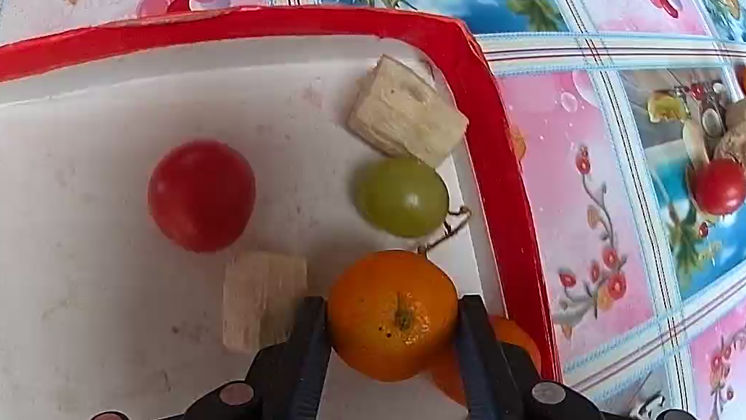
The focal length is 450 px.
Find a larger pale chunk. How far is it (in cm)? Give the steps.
Pixel: (405, 112)
Endpoints: (361, 85), (451, 150)
Span in the image = √((451 − 361)² + (150 − 85)²) = 111 px
Real span ≈ 3.6 cm
Depth = focal length × real span / span in the image = 450 × 3.6 / 111 = 14.6 cm
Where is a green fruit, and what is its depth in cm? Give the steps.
Pixel: (403, 195)
Endpoints: (400, 157), (400, 237)
Span in the image = 237 − 157 = 80 px
Real span ≈ 2.5 cm
Depth = focal length × real span / span in the image = 450 × 2.5 / 80 = 14.1 cm
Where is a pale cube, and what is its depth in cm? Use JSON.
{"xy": [262, 299], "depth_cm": 11.8}
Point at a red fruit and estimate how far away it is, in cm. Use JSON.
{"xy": [201, 195], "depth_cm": 11.2}
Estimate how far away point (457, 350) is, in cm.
10.8
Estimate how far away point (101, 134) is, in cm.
13.2
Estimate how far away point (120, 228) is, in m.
0.127
